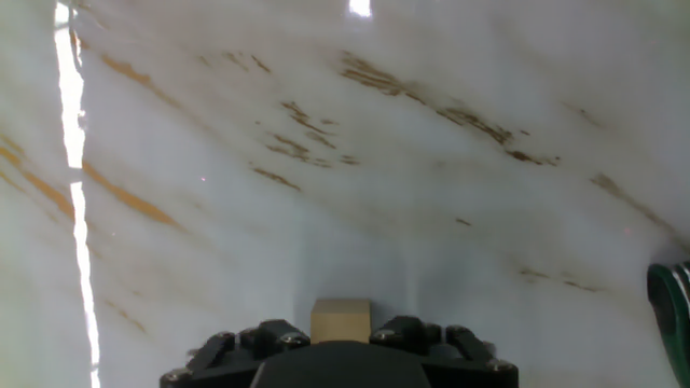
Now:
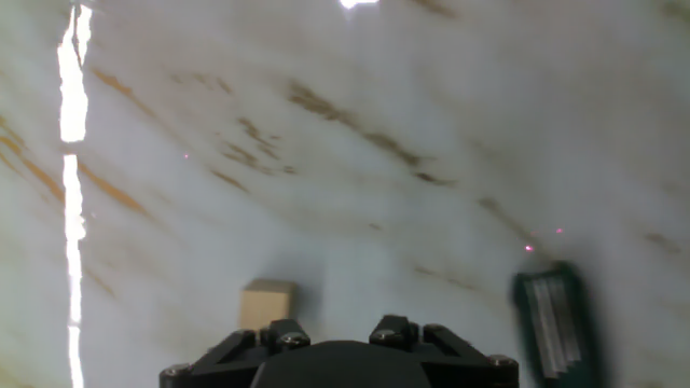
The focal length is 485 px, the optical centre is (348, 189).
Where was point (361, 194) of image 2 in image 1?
[440, 183]
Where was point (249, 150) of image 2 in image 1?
[297, 139]
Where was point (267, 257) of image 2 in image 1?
[328, 270]
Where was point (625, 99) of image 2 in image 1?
out of view
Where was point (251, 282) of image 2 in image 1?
[316, 303]
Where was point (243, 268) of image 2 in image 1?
[298, 287]
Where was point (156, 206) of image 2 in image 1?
[188, 217]
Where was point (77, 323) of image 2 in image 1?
[96, 366]
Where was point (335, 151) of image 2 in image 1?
[404, 132]
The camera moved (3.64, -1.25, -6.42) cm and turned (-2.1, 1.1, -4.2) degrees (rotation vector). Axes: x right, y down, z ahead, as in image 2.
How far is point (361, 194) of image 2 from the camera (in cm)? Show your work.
Same point in image 1: (440, 183)
Lens distortion: small
With the camera's turn undone = (440, 183) rotated by (2.1, -1.1, 4.2) degrees = (431, 172)
Disparity in x = 431 − 361 = 70 px
Pixels from centre = 431 − 348 = 83 px
Depth = (focal length × move right − pixels from centre × move ahead) ÷ disparity = (485 × 3.64 − 83 × (-6.42)) ÷ 70 = (1765.4 − (-532.86)) ÷ 70 = 2298.26 ÷ 70 = 32.8 cm
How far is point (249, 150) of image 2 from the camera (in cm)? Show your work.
Same point in image 1: (297, 139)
Lens distortion: small
With the camera's turn undone = (297, 139) rotated by (2.1, -1.1, 4.2) degrees = (292, 117)
Disparity in x = 292 − 249 = 43 px
Pixels from centre = 292 − 348 = -56 px
Depth = (focal length × move right − pixels from centre × move ahead) ÷ disparity = (485 × 3.64 − (-56) × (-6.42)) ÷ 43 = (1765.4 − 359.52) ÷ 43 = 1405.88 ÷ 43 = 32.7 cm
